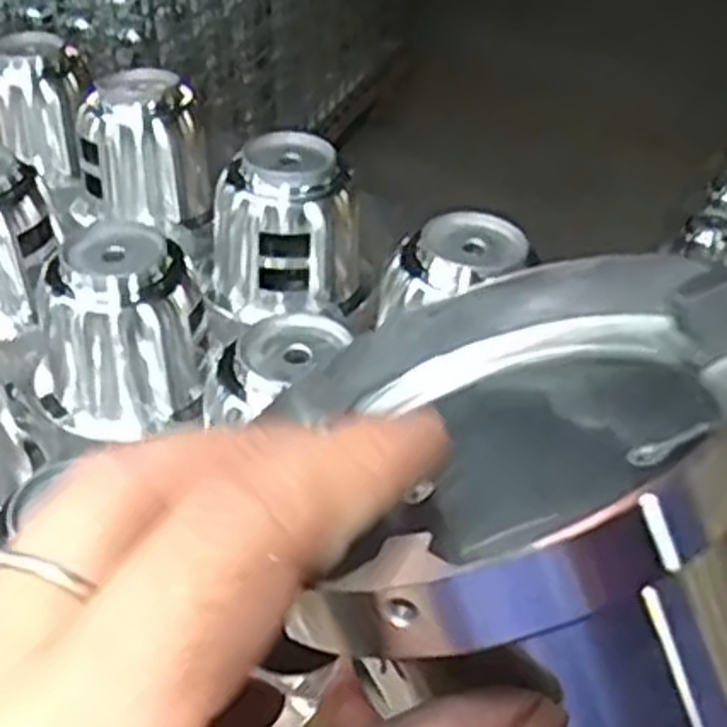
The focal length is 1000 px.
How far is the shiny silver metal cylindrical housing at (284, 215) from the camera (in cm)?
49.9
